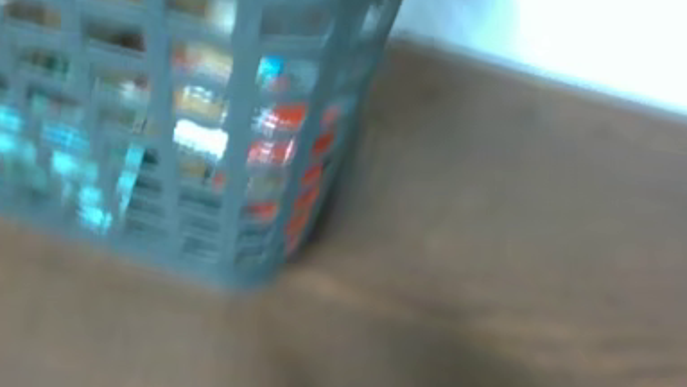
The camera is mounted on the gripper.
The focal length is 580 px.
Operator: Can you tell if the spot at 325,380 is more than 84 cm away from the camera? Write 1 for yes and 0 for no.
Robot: 0
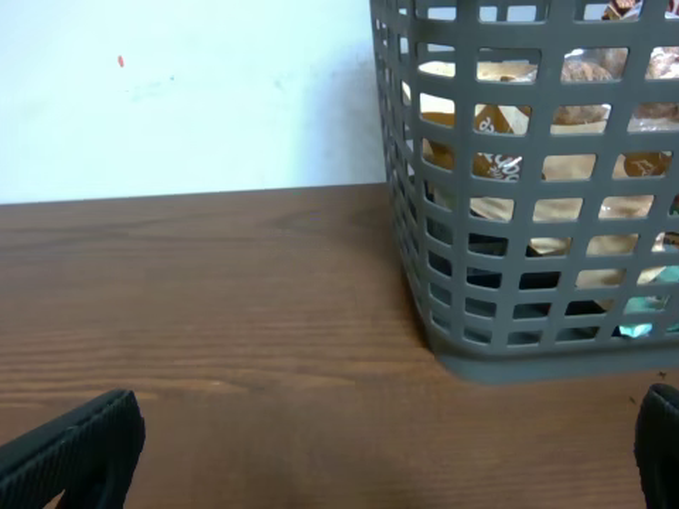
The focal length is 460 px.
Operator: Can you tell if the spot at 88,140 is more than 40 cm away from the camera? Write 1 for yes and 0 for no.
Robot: 1
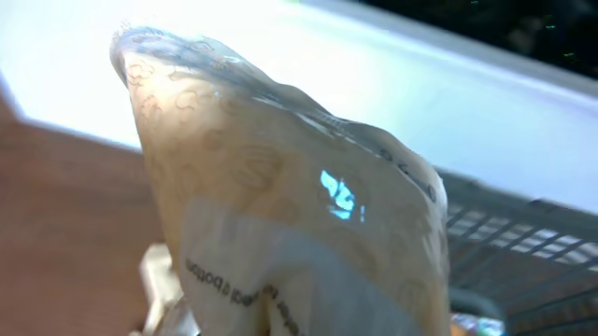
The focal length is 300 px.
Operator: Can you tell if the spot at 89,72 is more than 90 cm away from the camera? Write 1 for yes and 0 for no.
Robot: 0
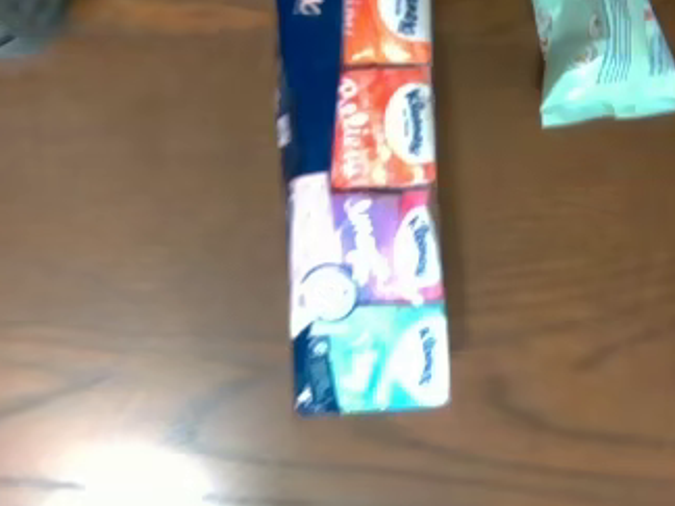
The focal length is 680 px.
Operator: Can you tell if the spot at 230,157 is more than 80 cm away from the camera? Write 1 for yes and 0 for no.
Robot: 0
